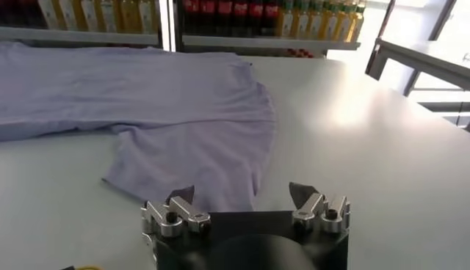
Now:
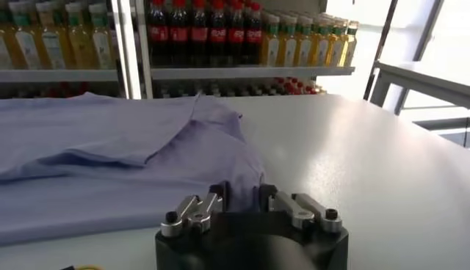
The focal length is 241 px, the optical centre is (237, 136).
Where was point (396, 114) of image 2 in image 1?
[405, 95]
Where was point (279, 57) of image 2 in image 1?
[292, 31]
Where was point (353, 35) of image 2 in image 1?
[361, 13]
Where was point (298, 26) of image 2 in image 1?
[311, 3]
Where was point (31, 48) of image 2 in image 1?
[92, 13]
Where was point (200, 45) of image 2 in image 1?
[224, 17]
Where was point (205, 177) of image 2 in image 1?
[232, 90]
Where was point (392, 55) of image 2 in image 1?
[407, 35]
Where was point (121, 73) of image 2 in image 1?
[161, 37]
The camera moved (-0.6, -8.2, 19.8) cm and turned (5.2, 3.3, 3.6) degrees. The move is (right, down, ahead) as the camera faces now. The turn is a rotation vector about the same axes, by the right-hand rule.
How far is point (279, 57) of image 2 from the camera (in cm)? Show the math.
Same point in image 1: (292, 31)
Lens distortion: small
Without the rotation = (292, 31) rotated by (-5.2, -3.3, -3.6) degrees = (270, 54)
Disparity in x = 270 - 279 = -9 px, too small to triangulate
Estimated depth: about 100.3 cm
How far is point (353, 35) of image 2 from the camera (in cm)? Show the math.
Same point in image 1: (361, 13)
Lens distortion: small
Without the rotation = (361, 13) rotated by (-5.2, -3.3, -3.6) degrees = (333, 36)
Disparity in x = 333 - 353 = -20 px
Pixels from centre = 333 - 237 = 96 px
Depth = (focal length * move right - pixels from centre * move ahead) / disparity = (241 * (-0.6) - 96 * 19.8) / (-20) = (-144.6 - 1900.8) / (-20) = -2045.4 / (-20) = 102.3 cm
